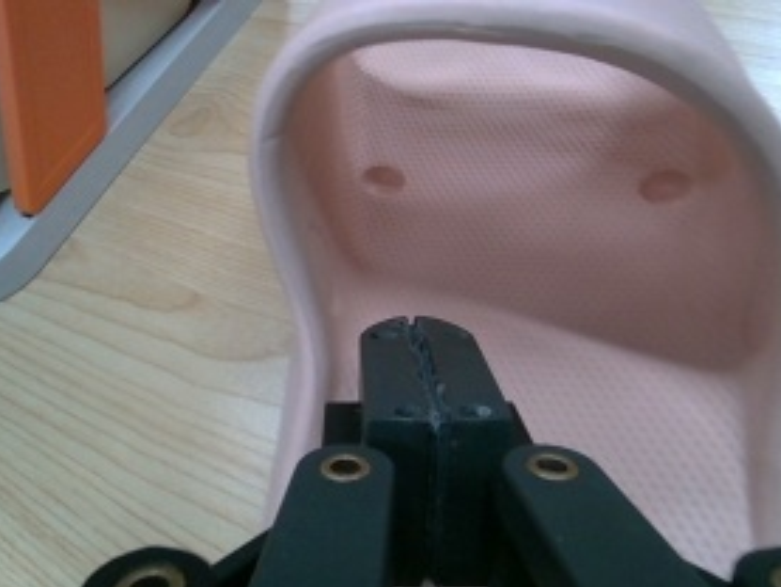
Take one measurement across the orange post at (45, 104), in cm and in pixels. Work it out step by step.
Actual span: about 2.9 cm
Edges: (0, 107), (102, 102)
Span in pixels = sqrt((102 - 0)^2 + (107 - 102)^2) = 102 px
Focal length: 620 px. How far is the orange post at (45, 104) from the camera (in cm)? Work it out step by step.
Depth = focal length * actual span / span in pixels = 620 * 2.9 / 102 = 17.6 cm
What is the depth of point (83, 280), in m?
0.184
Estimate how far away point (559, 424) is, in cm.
11.5
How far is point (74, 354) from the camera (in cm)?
17.1
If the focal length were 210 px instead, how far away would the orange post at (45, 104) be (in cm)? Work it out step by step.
Depth = focal length * actual span / span in pixels = 210 * 2.9 / 102 = 6.0 cm
